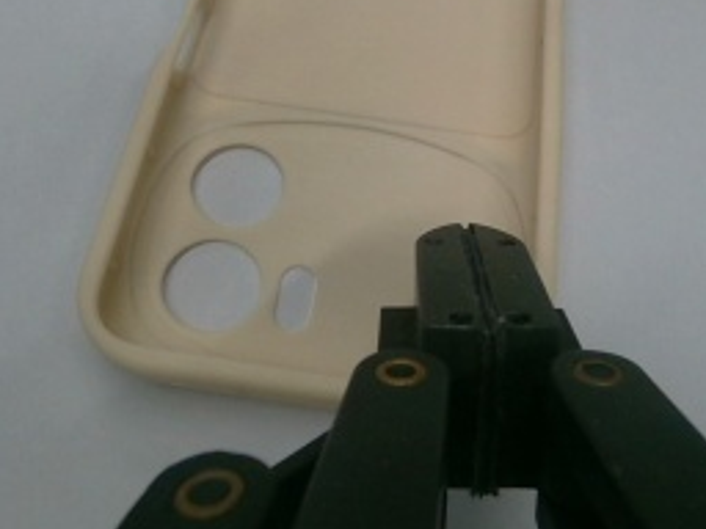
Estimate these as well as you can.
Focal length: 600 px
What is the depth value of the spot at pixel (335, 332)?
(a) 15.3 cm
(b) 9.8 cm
b

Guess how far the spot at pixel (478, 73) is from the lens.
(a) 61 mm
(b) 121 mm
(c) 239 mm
b

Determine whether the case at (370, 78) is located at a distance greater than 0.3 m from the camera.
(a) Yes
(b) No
b

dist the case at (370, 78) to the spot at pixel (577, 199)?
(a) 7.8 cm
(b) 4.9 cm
b

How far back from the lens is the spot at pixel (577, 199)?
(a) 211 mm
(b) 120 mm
b

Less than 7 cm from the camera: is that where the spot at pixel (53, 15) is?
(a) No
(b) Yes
a

